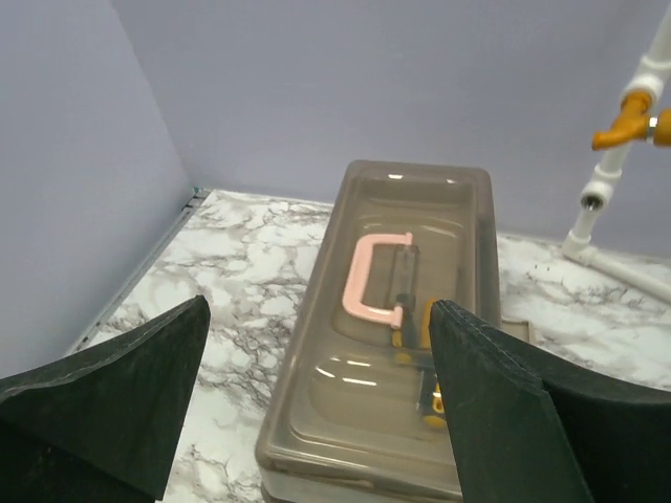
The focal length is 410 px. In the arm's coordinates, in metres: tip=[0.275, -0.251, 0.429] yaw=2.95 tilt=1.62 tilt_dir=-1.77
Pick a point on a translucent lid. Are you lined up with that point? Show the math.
Translucent lid: at (354, 418)
Spot straight below the gripper: (347, 487)
Gap right in the image ~ 0.008 m
Gap up in the image ~ 0.053 m
Image right, in the arm's axes = (cos(yaw), sin(yaw)) = (cos(2.95), sin(2.95)) = (-0.982, 0.190)
Image up, in the arm's axes = (-sin(yaw), cos(yaw)) = (-0.190, -0.982)
Move = gap right * image right + gap up * image up = 0.008 * (-0.982, 0.190) + 0.053 * (-0.190, -0.982) = (-0.018, -0.051) m
Target = tip + move = (0.275, -0.251) + (-0.018, -0.051) = (0.257, -0.302) m
Length of the move = sqrt((-0.018)**2 + (-0.051)**2) = 0.054 m
Lined up (within 0.02 m)? 0.054 >= 0.02, so no
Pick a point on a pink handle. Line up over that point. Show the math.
Pink handle: at (362, 261)
Spot straight below the gripper: (347, 487)
Gap right in the image ~ 0.021 m
Gap up in the image ~ 0.209 m
Image right, in the arm's axes = (cos(yaw), sin(yaw)) = (cos(2.95), sin(2.95)) = (-0.982, 0.190)
Image up, in the arm's axes = (-sin(yaw), cos(yaw)) = (-0.190, -0.982)
Move = gap right * image right + gap up * image up = 0.021 * (-0.982, 0.190) + 0.209 * (-0.190, -0.982) = (-0.060, -0.201) m
Target = tip + move = (0.275, -0.251) + (-0.060, -0.201) = (0.215, -0.452) m
Length of the move = sqrt((-0.060)**2 + (-0.201)**2) = 0.210 m
Already lined up (within 0.02 m)? 0.210 >= 0.02, so no
